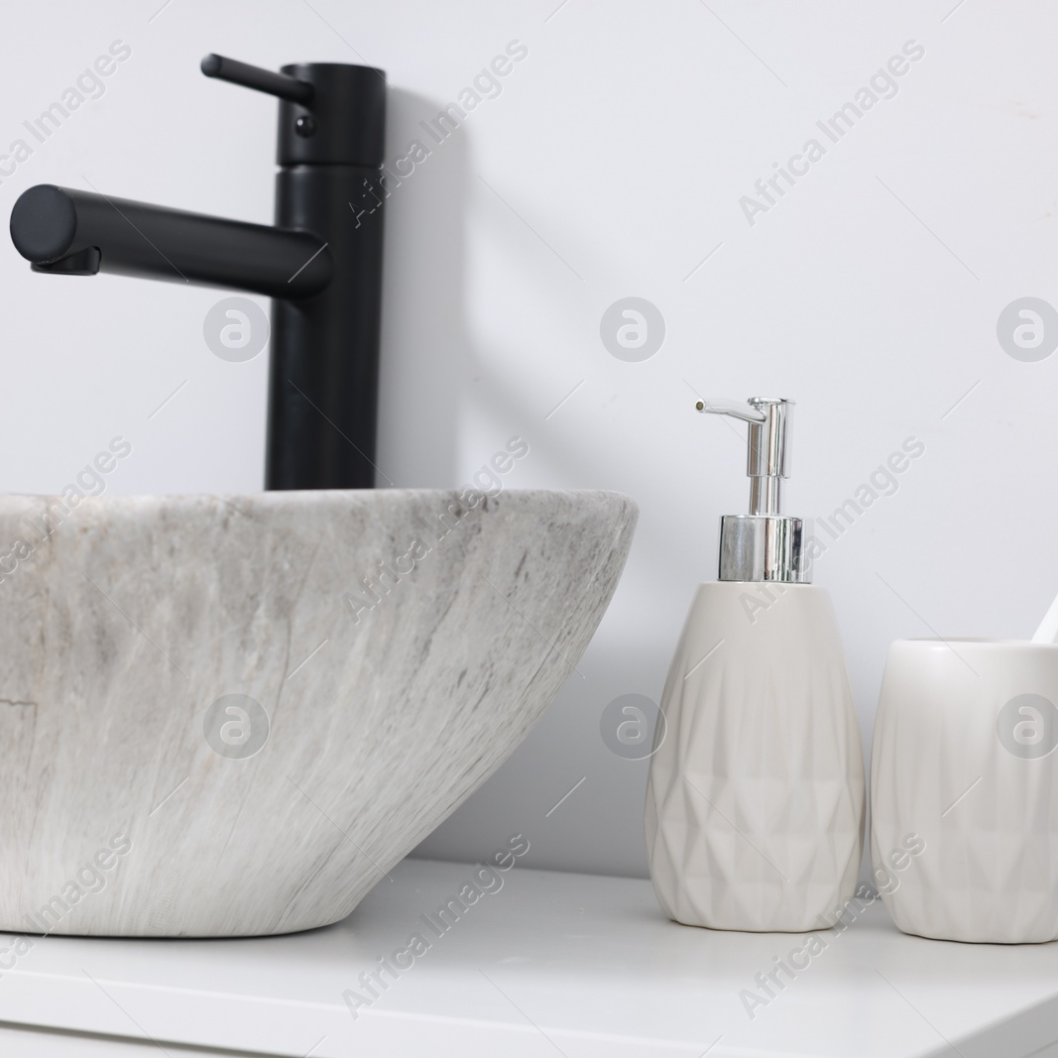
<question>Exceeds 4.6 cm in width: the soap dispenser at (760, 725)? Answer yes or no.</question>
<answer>yes</answer>
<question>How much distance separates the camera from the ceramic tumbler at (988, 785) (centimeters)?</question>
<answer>roughly 76.0 cm</answer>
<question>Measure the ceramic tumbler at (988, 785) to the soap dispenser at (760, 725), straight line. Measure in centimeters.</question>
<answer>roughly 7.6 cm</answer>
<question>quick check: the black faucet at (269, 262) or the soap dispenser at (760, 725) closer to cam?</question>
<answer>the soap dispenser</answer>
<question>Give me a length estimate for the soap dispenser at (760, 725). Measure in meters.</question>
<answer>roughly 0.177 m</answer>
